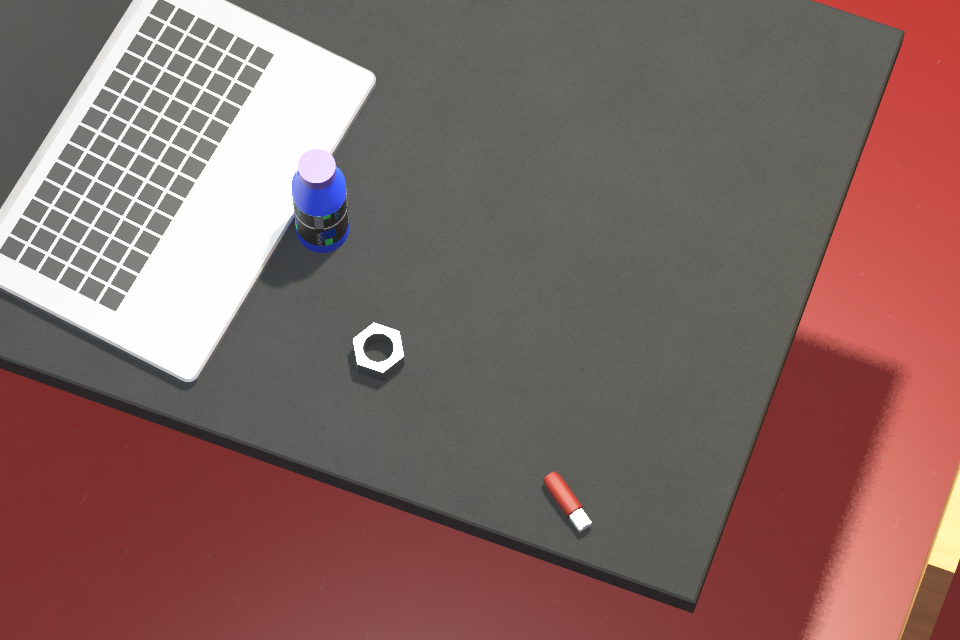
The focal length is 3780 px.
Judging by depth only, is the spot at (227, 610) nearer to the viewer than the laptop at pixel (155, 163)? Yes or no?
no
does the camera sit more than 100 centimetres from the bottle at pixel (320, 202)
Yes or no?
yes
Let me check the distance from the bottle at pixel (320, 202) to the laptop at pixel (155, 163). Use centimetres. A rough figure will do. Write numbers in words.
eighteen centimetres
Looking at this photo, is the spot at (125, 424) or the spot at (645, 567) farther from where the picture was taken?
the spot at (125, 424)
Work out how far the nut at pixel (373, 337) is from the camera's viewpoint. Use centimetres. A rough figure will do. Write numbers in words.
three hundred seven centimetres
